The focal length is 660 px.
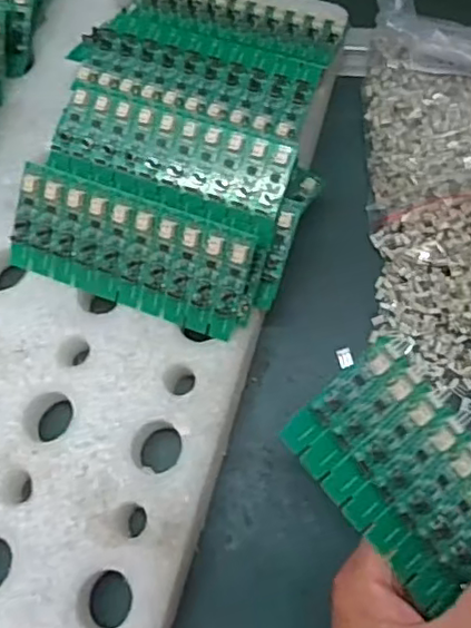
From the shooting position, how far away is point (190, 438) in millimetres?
358

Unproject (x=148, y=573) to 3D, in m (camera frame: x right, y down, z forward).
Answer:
(-0.038, 0.118, 0.341)

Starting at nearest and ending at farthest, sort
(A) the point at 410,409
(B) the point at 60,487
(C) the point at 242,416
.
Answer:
(A) the point at 410,409
(B) the point at 60,487
(C) the point at 242,416

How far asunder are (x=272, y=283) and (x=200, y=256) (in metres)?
0.043

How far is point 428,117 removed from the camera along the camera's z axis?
0.404 meters

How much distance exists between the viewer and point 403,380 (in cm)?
28.8

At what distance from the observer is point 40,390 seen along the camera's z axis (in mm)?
378

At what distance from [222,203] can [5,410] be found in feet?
0.515

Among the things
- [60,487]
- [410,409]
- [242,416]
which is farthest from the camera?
[242,416]

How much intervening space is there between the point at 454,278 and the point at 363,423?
14.1cm

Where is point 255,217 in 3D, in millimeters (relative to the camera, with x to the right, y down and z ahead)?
(12, -55, 357)

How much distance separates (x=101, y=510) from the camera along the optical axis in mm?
353

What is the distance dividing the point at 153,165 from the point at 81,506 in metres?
0.179

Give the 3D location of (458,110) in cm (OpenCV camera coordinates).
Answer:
(14.3, -13.1, 39.3)

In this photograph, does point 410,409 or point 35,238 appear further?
point 35,238

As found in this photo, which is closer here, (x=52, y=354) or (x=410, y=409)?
(x=410, y=409)

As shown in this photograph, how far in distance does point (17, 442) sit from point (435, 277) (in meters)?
0.249

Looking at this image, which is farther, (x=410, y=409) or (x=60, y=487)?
(x=60, y=487)

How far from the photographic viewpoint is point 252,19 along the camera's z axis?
0.414 m

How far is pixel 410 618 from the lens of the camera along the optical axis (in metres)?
0.287

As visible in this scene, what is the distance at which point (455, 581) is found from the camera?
292 millimetres

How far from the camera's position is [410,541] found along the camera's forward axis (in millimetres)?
293

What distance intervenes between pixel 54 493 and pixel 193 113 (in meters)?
0.212
